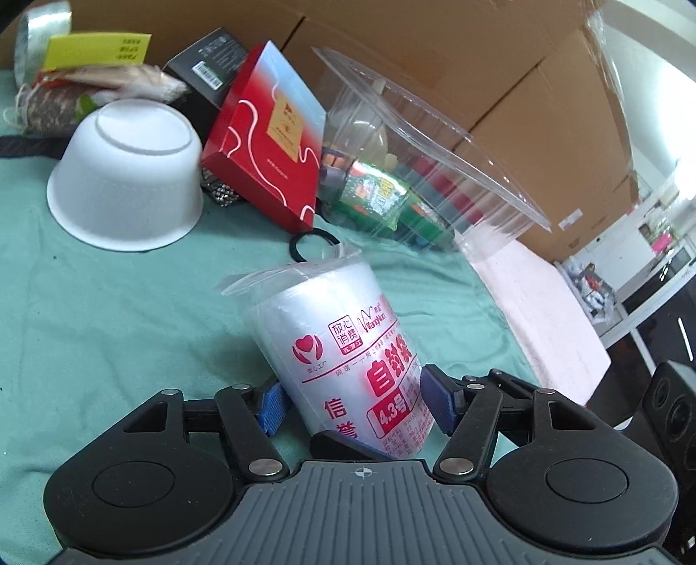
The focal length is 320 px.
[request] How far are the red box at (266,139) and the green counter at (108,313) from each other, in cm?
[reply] Roughly 14.5 centimetres.
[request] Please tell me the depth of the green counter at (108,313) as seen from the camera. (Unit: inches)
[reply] Looks like 4.7 inches.
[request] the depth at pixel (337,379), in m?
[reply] It's about 0.118 metres away.
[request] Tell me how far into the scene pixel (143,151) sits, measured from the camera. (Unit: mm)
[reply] The camera is 127 millimetres from pixel (143,151).
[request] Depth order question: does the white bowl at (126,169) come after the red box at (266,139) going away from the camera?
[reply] No
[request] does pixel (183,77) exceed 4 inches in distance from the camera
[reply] Yes
